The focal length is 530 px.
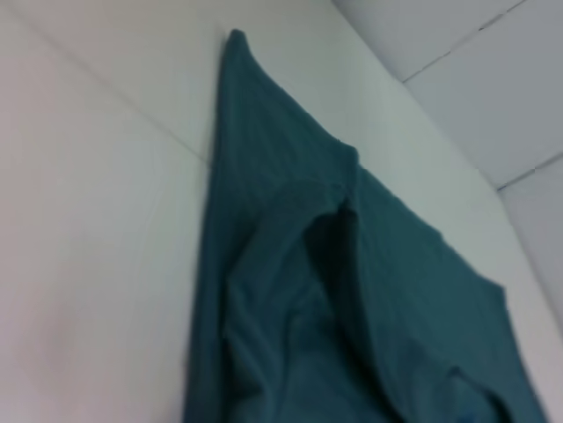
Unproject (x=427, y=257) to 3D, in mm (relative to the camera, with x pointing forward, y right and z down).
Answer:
(612, 173, 49)

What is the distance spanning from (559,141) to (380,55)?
424 millimetres

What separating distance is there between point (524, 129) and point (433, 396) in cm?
78.0

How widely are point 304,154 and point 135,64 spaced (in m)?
0.189

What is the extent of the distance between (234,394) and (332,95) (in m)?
0.462

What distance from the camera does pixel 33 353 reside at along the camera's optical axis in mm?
212

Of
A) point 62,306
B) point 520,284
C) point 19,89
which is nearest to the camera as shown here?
point 62,306

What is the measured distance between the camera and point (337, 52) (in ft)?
2.534

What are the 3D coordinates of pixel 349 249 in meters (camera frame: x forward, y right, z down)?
(0.399, 0.055, 0.026)

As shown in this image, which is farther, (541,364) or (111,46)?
(541,364)

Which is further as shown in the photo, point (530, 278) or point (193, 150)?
point (530, 278)

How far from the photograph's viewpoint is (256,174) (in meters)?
0.413

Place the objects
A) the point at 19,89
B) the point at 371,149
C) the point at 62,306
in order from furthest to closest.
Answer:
the point at 371,149
the point at 19,89
the point at 62,306

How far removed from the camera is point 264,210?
1.295 ft

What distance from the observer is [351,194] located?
1.764ft

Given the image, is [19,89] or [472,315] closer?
[19,89]

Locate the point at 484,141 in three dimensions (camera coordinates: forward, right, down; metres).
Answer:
(1.083, 0.418, -0.147)

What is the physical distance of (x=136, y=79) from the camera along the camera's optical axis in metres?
0.356

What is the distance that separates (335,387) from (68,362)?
0.604 ft

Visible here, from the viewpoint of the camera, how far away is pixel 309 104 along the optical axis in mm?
584

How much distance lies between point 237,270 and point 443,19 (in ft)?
2.420

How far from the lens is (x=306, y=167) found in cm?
49.0

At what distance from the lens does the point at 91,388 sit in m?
0.223
